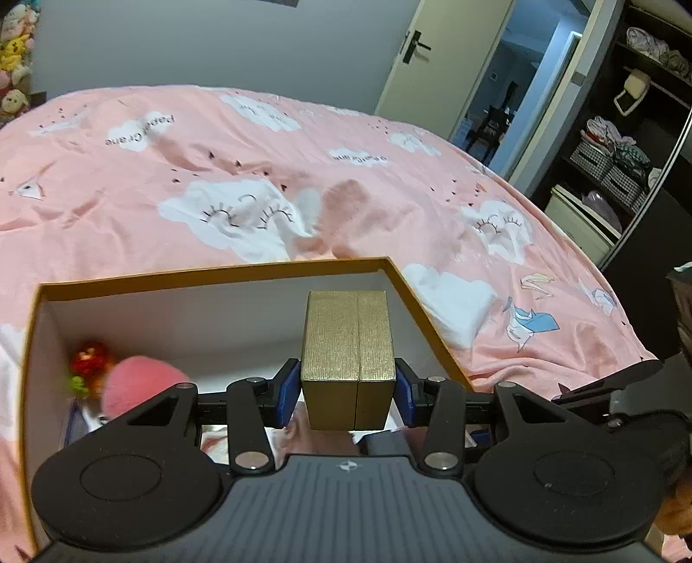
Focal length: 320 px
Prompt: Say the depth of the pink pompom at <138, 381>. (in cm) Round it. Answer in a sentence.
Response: The picture puts the pink pompom at <138, 381> at a depth of 18 cm.

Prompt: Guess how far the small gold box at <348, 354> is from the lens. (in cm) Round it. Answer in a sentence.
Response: The depth at the small gold box at <348, 354> is 14 cm.

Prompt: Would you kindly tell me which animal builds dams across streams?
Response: Beavers build dams across streams using branches and mud.

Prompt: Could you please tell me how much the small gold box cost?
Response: Sorry, the photo can't show that.

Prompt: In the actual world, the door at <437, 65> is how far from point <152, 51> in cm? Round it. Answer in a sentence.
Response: The estimated distance from point <152, 51> to the door at <437, 65> is 186 cm.

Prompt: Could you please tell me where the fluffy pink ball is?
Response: Inside the open box.

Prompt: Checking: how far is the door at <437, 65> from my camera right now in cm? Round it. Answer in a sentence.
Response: The door at <437, 65> has a depth from the camera of 183 cm.

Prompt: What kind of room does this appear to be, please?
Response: It appears to be a bedroom, with an open wardrobe at the side.

